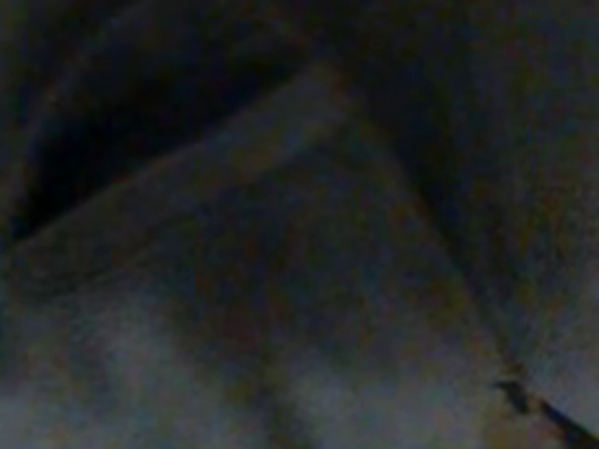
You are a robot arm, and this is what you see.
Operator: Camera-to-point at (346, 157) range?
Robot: Somewhere near 11.4 centimeters.
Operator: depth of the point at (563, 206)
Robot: Close to 11.7 centimeters.
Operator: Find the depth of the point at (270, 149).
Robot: Maybe 11.4 centimeters.
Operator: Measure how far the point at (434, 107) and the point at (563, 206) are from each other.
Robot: It's about 2.2 centimeters.
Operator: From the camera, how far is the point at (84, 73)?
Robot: 11.0 centimeters from the camera.
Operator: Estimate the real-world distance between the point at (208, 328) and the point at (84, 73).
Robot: 4.0 centimeters or so.
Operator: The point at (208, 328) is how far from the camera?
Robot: Maybe 12.0 centimeters.
